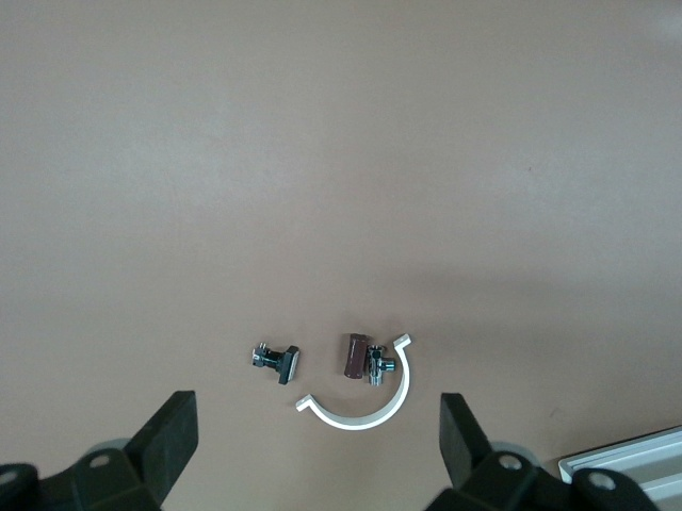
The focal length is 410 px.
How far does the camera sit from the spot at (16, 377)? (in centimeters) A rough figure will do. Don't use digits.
sixty-one centimetres
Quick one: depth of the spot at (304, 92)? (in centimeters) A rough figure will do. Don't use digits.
fifty-eight centimetres
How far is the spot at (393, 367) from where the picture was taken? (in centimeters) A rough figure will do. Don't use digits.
sixty-two centimetres
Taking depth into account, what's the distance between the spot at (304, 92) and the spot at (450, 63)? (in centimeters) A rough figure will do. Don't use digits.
twenty-one centimetres
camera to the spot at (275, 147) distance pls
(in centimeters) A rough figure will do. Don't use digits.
fifty-nine centimetres
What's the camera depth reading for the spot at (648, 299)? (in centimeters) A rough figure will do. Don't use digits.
sixty-three centimetres
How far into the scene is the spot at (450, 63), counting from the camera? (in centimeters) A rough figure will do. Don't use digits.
fifty-eight centimetres
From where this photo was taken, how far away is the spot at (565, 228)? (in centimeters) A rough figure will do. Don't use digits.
sixty-two centimetres
